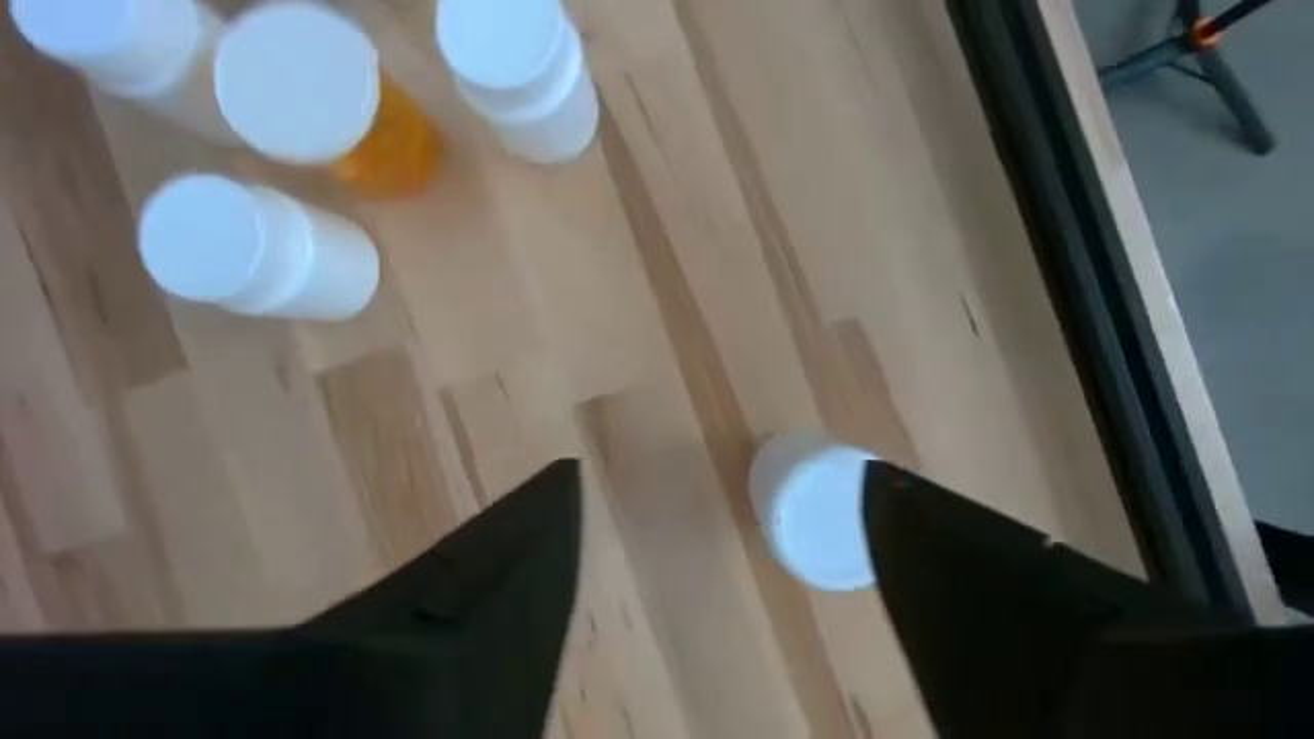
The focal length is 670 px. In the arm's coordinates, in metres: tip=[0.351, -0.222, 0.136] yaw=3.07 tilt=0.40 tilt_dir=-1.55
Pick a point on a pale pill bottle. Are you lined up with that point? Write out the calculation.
Pale pill bottle: pixel (317, 109)
Where the gripper would land: (711, 435)
Gap right in the picture: about -0.112 m
Gap up in the picture: about 0.095 m
Picture right, in the arm's axes = (cos(yaw), sin(yaw)) = (cos(3.07), sin(3.07)) = (-0.997, 0.072)
Picture up, in the arm's axes = (-sin(yaw), cos(yaw)) = (-0.072, -0.997)
Move = gap right * picture right + gap up * picture up = -0.112 * (-0.997, 0.072) + 0.095 * (-0.072, -0.997) = (0.105, -0.103) m
Target = tip + move = (0.351, -0.222) + (0.105, -0.103) = (0.456, -0.325) m
Length of the move = sqrt(0.105^2 + (-0.103)^2) = 0.147 m
Lined up (within 0.02 m)? 0.147 >= 0.02, so no
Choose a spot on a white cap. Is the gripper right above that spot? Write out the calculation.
White cap: pixel (130, 40)
Where the gripper would land: (711, 435)
Gap right in the picture: about -0.165 m
Gap up in the picture: about 0.115 m
Picture right, in the arm's axes = (cos(yaw), sin(yaw)) = (cos(3.07), sin(3.07)) = (-0.997, 0.072)
Picture up, in the arm's axes = (-sin(yaw), cos(yaw)) = (-0.072, -0.997)
Move = gap right * picture right + gap up * picture up = -0.165 * (-0.997, 0.072) + 0.115 * (-0.072, -0.997) = (0.156, -0.127) m
Target = tip + move = (0.351, -0.222) + (0.156, -0.127) = (0.507, -0.349) m
Length of the move = sqrt(0.156^2 + (-0.127)^2) = 0.201 m
Lined up (within 0.02 m)? 0.201 >= 0.02, so no
